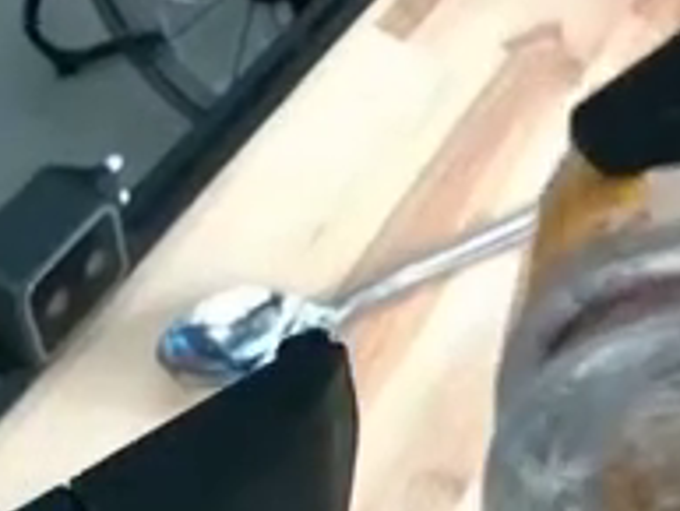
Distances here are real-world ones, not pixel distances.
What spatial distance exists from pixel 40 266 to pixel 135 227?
74 millimetres

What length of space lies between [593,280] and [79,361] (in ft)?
1.089

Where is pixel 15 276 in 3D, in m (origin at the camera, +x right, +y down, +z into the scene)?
(-0.091, 0.006, 0.362)

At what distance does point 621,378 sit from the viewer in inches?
3.30

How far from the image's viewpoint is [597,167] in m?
0.110

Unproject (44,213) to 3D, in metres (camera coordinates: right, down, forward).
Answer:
(-0.087, -0.013, 0.373)

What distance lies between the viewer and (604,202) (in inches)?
4.13

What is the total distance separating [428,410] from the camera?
16.15 inches

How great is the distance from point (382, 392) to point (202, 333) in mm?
65

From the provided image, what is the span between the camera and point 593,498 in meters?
0.084

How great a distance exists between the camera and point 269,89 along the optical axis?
47.8cm

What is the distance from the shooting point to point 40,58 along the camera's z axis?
1.503 metres

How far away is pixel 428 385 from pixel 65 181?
5.47 inches

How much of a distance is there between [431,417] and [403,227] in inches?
3.12

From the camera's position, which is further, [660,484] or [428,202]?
[428,202]

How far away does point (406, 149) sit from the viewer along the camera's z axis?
0.469 metres

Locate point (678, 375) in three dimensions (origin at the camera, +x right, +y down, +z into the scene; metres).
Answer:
(0.025, 0.009, 0.082)

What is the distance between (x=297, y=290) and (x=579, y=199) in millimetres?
323

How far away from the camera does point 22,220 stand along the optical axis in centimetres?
37.1

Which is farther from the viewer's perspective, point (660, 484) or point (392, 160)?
point (392, 160)
